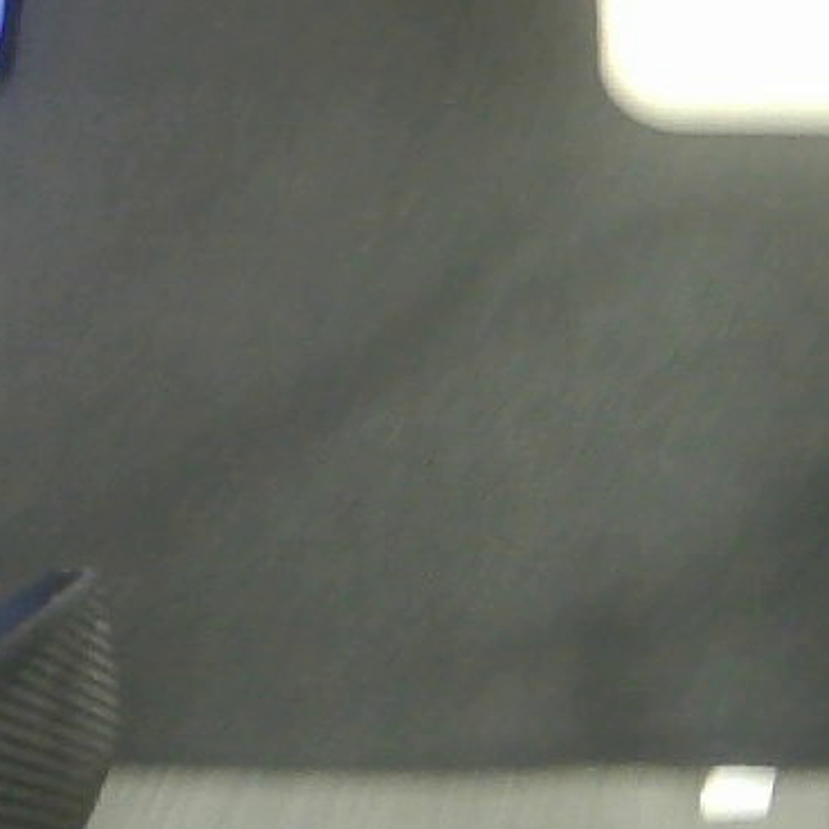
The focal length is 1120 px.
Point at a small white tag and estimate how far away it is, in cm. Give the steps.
Position in the image: (733, 794)
Endpoints: (699, 794), (773, 794)
Size in the image = 773 − 699 = 74 px
Actual size ≈ 2.1 cm
Distance from the camera = focal length × actual size ÷ size in the image = 1120 × 2.1 ÷ 74 = 31.8 cm
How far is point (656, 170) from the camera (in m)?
0.403
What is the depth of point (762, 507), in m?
0.352
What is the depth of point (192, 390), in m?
0.374
